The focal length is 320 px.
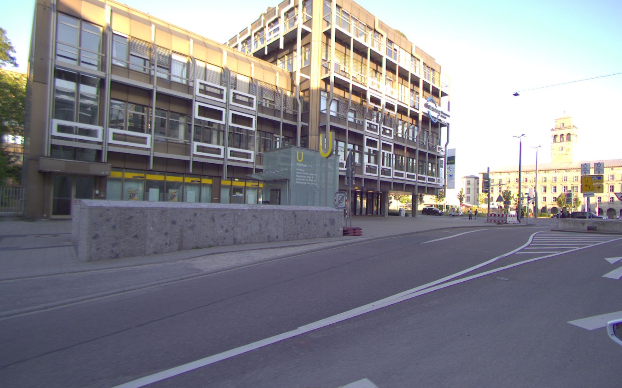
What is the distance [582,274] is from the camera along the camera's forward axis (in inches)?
250

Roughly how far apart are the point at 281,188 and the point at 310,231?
5784 mm

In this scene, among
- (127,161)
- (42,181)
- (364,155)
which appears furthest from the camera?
(364,155)

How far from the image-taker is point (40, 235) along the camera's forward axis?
11.7 meters

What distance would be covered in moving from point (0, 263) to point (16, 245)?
3.07 meters

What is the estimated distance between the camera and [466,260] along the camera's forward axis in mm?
7584

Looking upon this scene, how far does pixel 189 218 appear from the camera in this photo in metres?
8.91

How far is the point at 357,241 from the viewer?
10.9m

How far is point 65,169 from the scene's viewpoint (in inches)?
659

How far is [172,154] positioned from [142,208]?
13.8m

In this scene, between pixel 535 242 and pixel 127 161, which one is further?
pixel 127 161

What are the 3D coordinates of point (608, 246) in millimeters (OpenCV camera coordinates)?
(10356, 1709, 11179)

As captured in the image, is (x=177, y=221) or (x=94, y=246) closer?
(x=94, y=246)

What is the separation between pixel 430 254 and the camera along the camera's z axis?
27.8 ft

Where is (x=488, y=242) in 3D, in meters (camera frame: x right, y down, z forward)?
(6.44, 1.63, 11.71)

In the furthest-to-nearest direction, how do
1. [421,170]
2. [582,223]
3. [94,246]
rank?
[421,170]
[582,223]
[94,246]

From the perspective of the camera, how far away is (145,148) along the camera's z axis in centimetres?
1968

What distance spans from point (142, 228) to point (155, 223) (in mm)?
326

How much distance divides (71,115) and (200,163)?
815 centimetres

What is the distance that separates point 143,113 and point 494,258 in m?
21.2

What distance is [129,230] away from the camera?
26.2 feet

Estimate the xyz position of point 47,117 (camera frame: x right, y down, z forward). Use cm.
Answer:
(-1366, -388, 1638)
